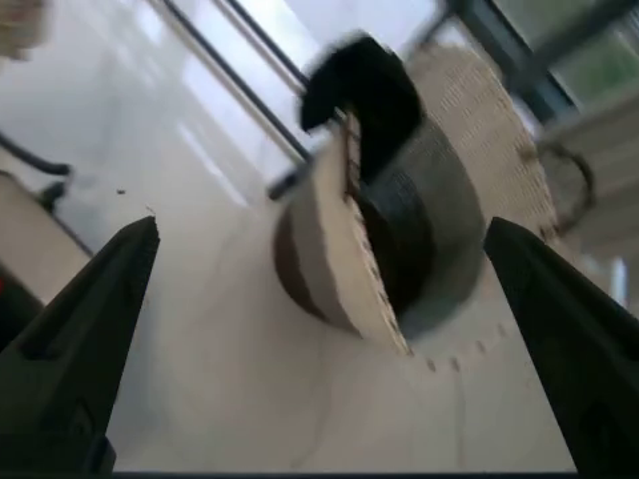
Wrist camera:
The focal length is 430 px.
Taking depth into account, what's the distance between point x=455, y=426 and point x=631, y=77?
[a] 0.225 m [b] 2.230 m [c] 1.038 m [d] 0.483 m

[c] 1.038 m

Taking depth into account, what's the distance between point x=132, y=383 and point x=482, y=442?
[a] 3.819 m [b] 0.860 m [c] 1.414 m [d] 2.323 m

[b] 0.860 m

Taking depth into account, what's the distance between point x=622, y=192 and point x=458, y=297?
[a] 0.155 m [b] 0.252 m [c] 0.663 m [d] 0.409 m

[c] 0.663 m

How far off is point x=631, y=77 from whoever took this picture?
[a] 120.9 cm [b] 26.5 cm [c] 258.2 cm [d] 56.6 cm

[a] 120.9 cm

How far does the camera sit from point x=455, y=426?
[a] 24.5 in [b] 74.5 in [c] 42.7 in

[c] 42.7 in

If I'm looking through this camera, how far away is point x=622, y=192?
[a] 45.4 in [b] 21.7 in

[a] 45.4 in

